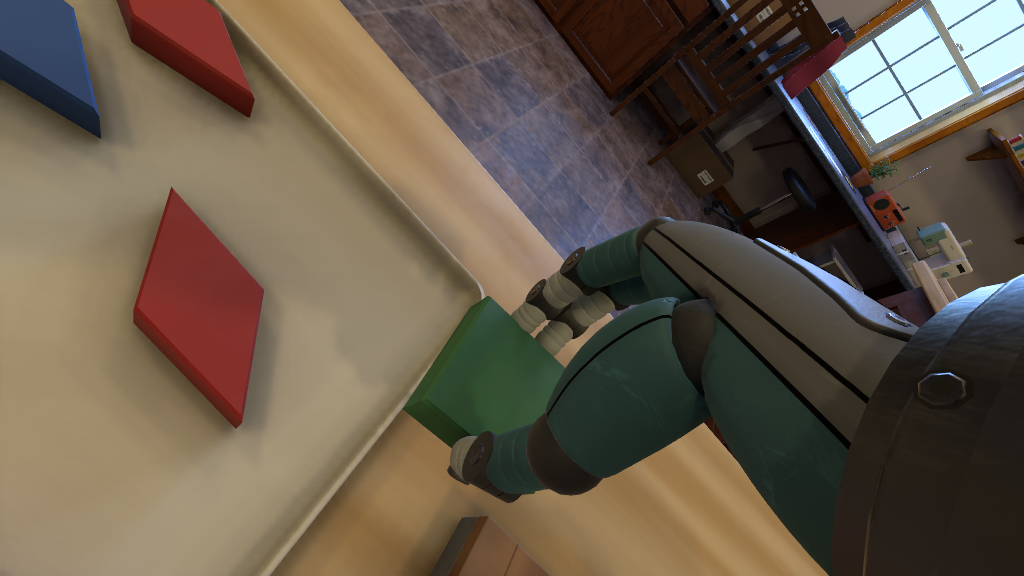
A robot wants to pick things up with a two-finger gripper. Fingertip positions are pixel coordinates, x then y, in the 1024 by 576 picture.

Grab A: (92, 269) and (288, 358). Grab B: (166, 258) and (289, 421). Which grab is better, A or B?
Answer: A

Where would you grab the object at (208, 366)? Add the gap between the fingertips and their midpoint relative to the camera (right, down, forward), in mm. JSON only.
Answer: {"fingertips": [[109, 358], [270, 275]], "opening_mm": 59, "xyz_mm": [-118, 9, 158]}

